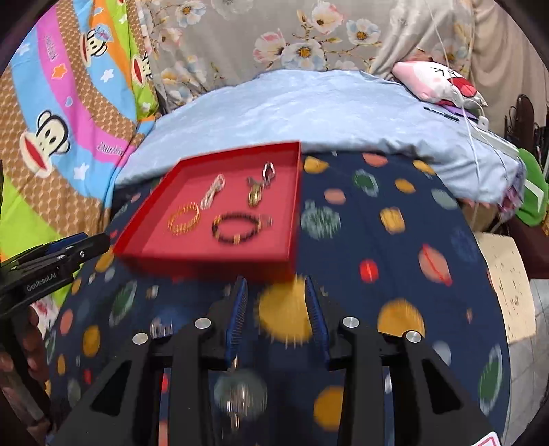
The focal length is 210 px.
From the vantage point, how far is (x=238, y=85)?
0.917 metres

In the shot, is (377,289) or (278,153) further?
(278,153)

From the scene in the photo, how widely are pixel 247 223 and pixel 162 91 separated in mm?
1094

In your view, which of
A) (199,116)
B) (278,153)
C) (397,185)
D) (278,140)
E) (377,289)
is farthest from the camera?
(199,116)

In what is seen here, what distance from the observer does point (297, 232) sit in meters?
0.247

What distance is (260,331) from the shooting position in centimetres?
18.2

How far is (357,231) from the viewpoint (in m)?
0.243

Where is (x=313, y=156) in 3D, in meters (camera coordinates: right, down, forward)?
(0.069, -0.137, 0.372)

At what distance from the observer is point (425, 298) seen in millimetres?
168

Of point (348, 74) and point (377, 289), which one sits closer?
point (377, 289)

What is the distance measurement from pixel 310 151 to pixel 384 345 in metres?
0.370

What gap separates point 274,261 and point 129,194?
0.511 metres

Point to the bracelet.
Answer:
(235,228)

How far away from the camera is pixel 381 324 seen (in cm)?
16.3

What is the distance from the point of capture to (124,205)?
421mm

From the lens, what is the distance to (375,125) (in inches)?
15.30

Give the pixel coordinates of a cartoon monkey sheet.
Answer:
(51, 137)

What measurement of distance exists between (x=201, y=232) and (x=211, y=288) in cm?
9.8

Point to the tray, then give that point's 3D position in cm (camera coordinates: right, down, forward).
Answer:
[206,264], at (-6.7, 3.3, 19.9)

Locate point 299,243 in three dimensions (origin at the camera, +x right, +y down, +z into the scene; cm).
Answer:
(2.8, 1.4, 24.6)
